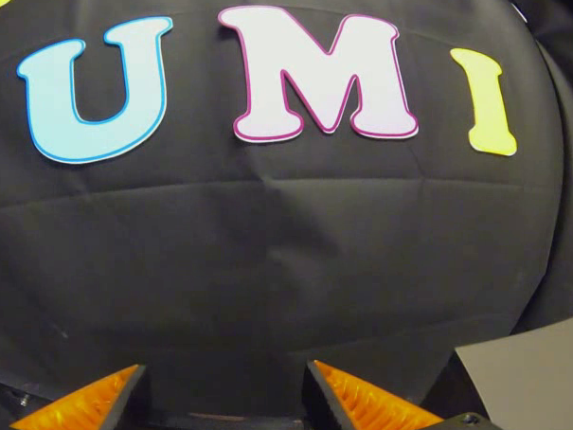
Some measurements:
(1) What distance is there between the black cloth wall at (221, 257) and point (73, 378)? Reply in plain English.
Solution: I'd say 0.540 m.
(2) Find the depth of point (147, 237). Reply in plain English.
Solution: It's about 0.491 m away.
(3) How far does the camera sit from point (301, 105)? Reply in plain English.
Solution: Maybe 0.488 m.
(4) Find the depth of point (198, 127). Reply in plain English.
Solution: I'd say 0.468 m.
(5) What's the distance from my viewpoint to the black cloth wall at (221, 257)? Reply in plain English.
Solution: That's 0.519 m.
